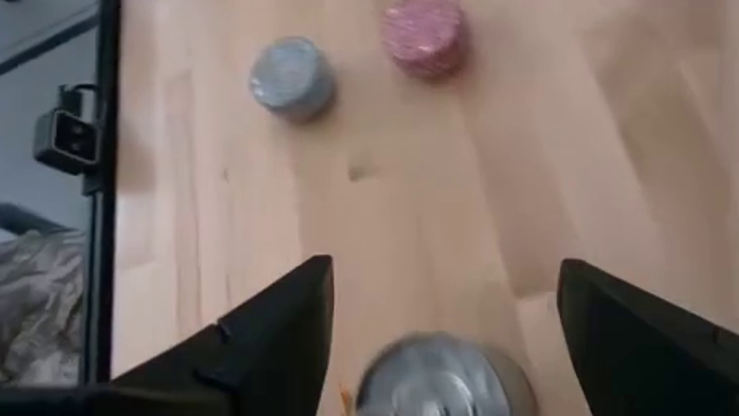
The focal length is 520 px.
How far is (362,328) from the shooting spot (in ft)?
1.174

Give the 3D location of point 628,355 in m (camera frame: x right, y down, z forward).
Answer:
(0.040, 0.023, 0.078)

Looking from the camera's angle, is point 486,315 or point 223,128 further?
point 223,128

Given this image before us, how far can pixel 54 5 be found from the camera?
2169 mm

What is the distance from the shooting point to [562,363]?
301mm

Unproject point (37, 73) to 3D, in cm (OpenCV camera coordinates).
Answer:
(-127.1, -51.9, 207.4)

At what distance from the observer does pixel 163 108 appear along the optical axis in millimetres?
506

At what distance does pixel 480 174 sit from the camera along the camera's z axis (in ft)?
1.168

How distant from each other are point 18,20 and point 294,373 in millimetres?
2732

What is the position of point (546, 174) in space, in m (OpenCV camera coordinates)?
(0.116, -0.022, 0.337)

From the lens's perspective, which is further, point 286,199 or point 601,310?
point 286,199

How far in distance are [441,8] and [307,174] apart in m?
0.159

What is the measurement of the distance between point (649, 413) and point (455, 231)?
0.279 meters

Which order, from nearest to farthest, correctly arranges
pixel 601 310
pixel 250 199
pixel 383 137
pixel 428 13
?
pixel 601 310 → pixel 428 13 → pixel 383 137 → pixel 250 199

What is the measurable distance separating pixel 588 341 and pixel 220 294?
361 millimetres

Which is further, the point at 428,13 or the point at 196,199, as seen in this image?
the point at 196,199

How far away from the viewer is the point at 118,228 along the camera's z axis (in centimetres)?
48.3

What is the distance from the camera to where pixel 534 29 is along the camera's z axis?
0.371m

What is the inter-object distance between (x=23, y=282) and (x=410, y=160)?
58.7 centimetres

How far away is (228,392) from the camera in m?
0.059

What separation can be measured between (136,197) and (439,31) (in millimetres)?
309

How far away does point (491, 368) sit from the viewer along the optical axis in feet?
0.769

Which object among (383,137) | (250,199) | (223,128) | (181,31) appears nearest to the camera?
(383,137)
